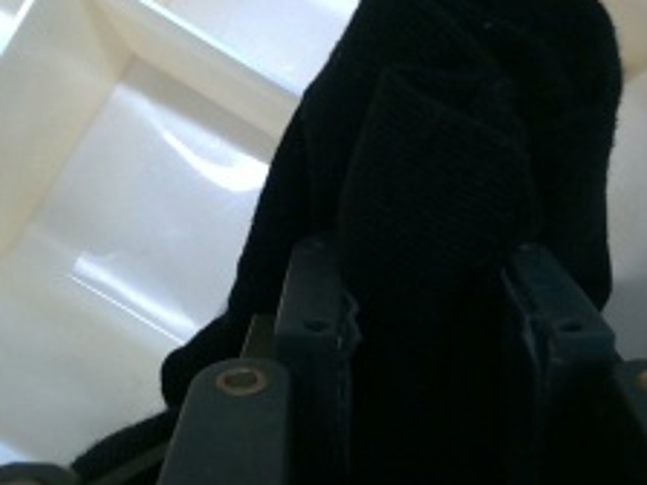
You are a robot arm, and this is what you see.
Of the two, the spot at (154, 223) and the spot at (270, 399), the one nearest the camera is the spot at (270, 399).
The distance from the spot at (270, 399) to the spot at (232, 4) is 122 millimetres.
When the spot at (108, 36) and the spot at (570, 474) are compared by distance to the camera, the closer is the spot at (570, 474).
